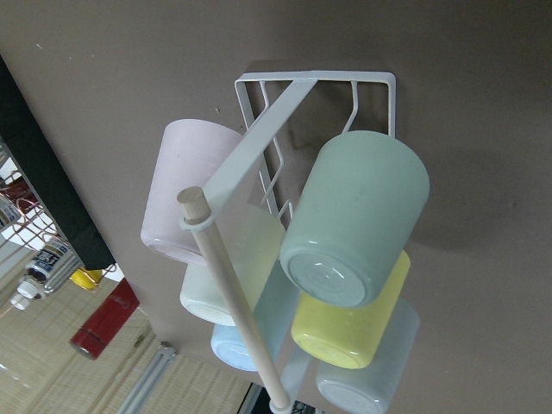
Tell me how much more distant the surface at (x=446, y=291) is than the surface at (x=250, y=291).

About 11.1 cm.

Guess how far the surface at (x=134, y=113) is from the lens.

About 43.7 cm.

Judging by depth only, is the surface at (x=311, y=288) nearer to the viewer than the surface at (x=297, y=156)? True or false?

True.

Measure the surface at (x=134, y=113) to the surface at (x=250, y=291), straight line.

About 25.2 cm.

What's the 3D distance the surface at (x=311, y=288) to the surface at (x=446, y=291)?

About 25.0 cm.

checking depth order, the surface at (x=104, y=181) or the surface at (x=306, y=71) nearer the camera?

The surface at (x=306, y=71).

